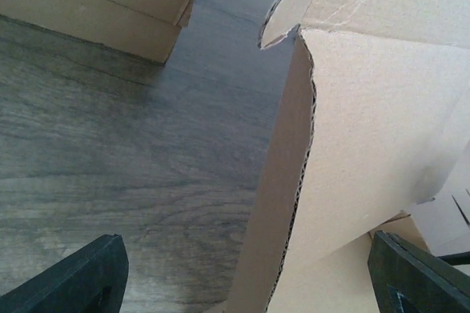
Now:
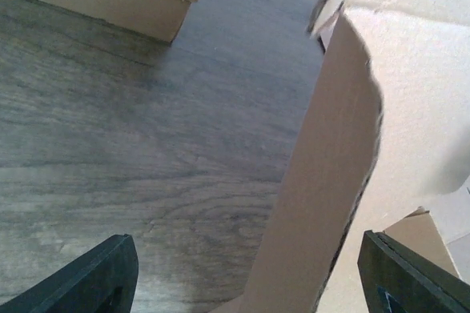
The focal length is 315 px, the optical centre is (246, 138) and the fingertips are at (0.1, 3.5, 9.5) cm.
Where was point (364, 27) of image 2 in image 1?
[321, 44]
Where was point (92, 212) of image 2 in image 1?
[92, 219]
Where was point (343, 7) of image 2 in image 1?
[299, 29]
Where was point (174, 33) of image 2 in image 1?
[166, 55]
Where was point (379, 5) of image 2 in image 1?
[332, 26]
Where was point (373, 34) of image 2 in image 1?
[329, 49]
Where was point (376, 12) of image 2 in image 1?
[330, 32]
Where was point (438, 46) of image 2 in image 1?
[393, 59]
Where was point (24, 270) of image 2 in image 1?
[29, 272]
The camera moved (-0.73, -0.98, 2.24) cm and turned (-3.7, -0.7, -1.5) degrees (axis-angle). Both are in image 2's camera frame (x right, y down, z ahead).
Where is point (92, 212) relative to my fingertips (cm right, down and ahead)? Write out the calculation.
Same point in image 1: (92, 219)
Lens distortion: small
Corrected for the turn = (92, 219) rotated by (3.7, 0.7, 1.5) degrees = (97, 193)
Disparity in y = 193 − 212 = -19 px
Pixels from centre = 193 − 138 = 55 px
Depth = (focal length × move down − pixels from centre × move ahead) ÷ disparity = (315 × (-0.98) − 55 × 2.24) ÷ (-19) = (-308.7 − 123.2) ÷ (-19) = -431.9 ÷ (-19) = 22.7 cm
Right of the camera = (x − centre x) × depth ÷ focal length = (92 − 246) × 22.7 ÷ 315 = -11.1 cm
Down from the camera = (y − centre y) × depth ÷ focal length = (212 − 138) × 22.7 ÷ 315 = 5.3 cm
From the fingertips = (right, down, depth) − fingertips = (-11.1, 5.3, 22.7) − (0.1, 3.5, 9.5) = (-11.2, 1.8, 13.2) cm
Would the fingertips close on that exact spot? no
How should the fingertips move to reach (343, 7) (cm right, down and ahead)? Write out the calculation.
Same point in image 1: (299, 29)
Lens distortion: small
Corrected for the turn = (299, 29) rotated by (3.7, 0.7, 1.5) degrees = (308, 7)
Disparity in x = 308 − 343 = -35 px
Pixels from centre = 308 − 246 = 62 px
Depth = (focal length × move right − pixels from centre × move ahead) ÷ disparity = (315 × (-0.73) − 62 × 2.24) ÷ (-35) = (-229.95 − 138.88) ÷ (-35) = -368.83 ÷ (-35) = 10.5 cm
Right of the camera = (x − centre x) × depth ÷ focal length = (343 − 246) × 10.5 ÷ 315 = 3.2 cm
Down from the camera = (y − centre y) × depth ÷ focal length = (7 − 138) × 10.5 ÷ 315 = -4.4 cm
From the fingertips = (right, down, depth) − fingertips = (3.2, -4.4, 10.5) − (0.1, 3.5, 9.5) = (3.1, -7.9, 1.0) cm
Would the fingertips close on that exact spot? no
